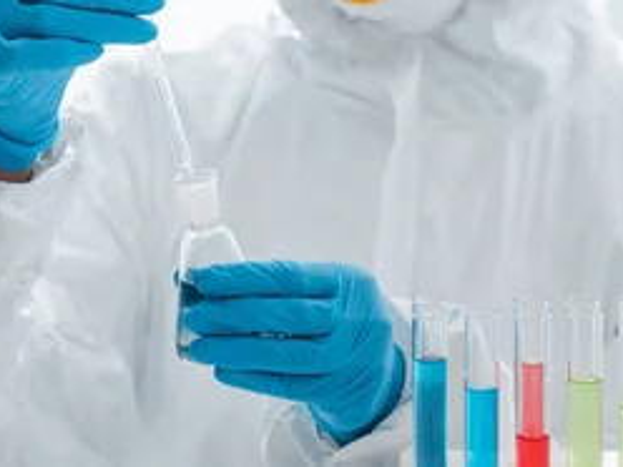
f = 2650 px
The camera is separated from the pipette by 4.4 feet.
The small glass vial sits 4.2 feet from the camera.
The depth at the surface at column 378, row 237 is 5.0 feet.
Seen from the camera, the blue latex glove at column 300, row 340 lies at a depth of 4.3 feet.
Taking depth into account, the pipette at column 169, row 109 and the small glass vial at column 199, row 242 are 0.3 feet apart.
The photo places the surface at column 1, row 202 at a depth of 4.4 feet.
The z-distance from the camera to the surface at column 84, row 395 is 4.8 feet.
The surface at column 227, row 64 has a depth from the camera of 5.2 feet.
